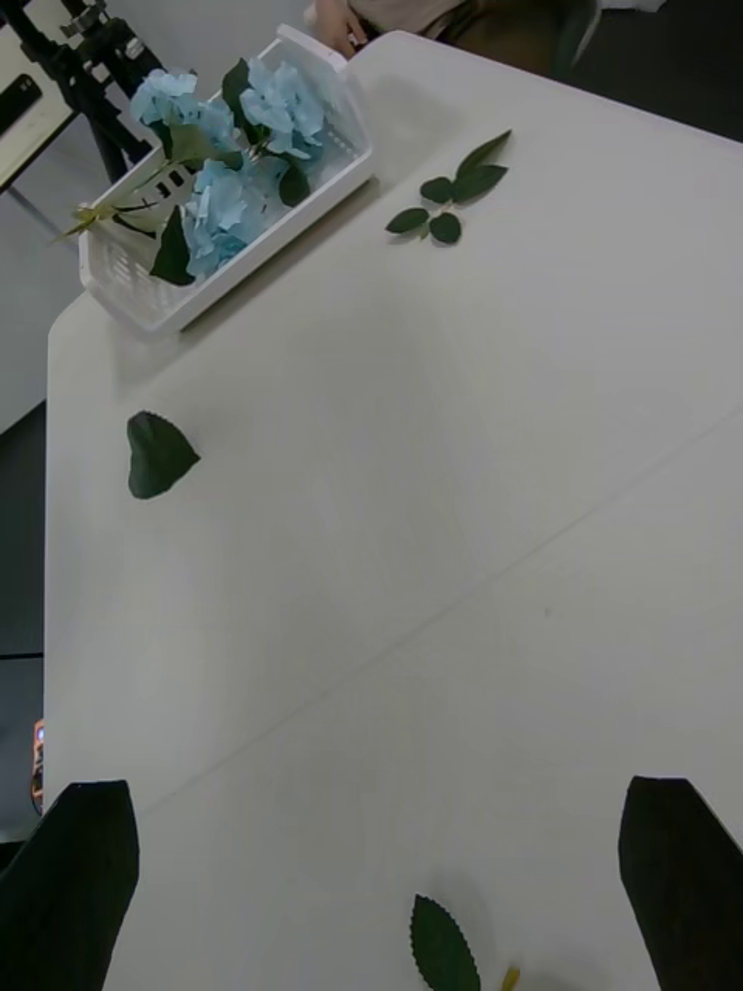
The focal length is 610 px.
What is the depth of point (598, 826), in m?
0.282
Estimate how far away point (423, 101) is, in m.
0.739
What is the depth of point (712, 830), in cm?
8.3
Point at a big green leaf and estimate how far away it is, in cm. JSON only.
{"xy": [440, 951], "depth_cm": 27.8}
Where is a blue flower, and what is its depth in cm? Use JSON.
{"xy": [282, 101], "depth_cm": 70.3}
